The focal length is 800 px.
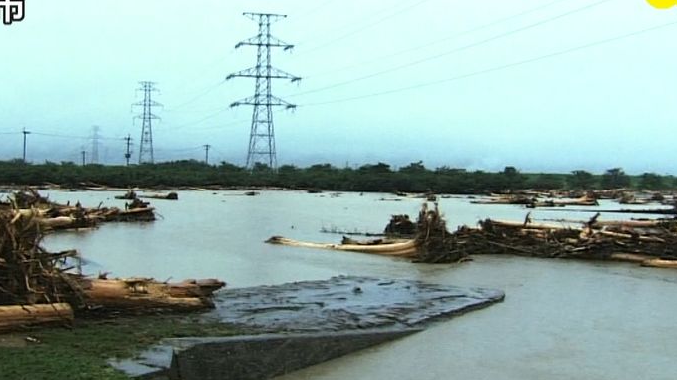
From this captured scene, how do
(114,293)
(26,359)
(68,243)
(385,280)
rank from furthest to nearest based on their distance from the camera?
1. (68,243)
2. (385,280)
3. (114,293)
4. (26,359)

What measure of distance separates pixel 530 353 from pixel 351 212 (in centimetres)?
3527

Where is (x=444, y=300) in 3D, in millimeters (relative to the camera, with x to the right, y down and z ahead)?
(1706, 1796, 13136)

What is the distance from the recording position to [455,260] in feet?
69.1

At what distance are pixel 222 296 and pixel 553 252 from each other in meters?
13.3

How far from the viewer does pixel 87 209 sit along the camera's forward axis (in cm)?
3088

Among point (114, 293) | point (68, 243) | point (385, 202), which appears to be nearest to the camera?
point (114, 293)

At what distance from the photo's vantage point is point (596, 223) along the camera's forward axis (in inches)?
1046

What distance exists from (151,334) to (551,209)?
45954 millimetres

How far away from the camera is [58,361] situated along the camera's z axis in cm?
692

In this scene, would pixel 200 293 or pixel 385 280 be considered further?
pixel 385 280

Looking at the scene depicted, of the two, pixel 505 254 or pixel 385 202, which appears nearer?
pixel 505 254

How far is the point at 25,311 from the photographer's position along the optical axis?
8.43 meters

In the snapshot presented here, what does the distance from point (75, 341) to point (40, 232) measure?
7.21ft

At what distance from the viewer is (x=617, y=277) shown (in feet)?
62.3

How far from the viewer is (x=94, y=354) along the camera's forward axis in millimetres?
7386

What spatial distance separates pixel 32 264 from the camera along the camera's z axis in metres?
9.08

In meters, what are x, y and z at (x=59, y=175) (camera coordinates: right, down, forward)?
(-27.66, -1.48, 77.41)

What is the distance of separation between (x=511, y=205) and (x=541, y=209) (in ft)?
20.2

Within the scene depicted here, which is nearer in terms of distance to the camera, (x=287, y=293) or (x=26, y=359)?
(x=26, y=359)

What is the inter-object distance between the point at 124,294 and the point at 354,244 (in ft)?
46.1

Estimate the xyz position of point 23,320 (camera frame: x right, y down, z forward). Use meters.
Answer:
(-3.40, 1.41, 8.40)

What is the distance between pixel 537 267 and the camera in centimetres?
2071
